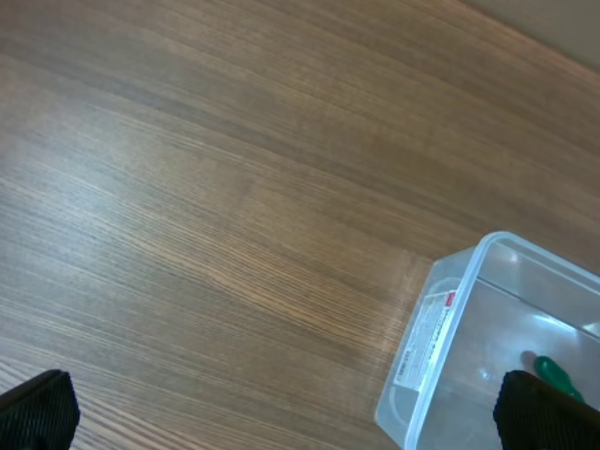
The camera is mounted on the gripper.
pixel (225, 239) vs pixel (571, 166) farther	Pixel (571, 166).
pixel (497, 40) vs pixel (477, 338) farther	Pixel (497, 40).
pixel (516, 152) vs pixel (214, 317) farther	Pixel (516, 152).
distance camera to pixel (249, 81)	425 mm.
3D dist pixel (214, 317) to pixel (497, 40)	413 mm.
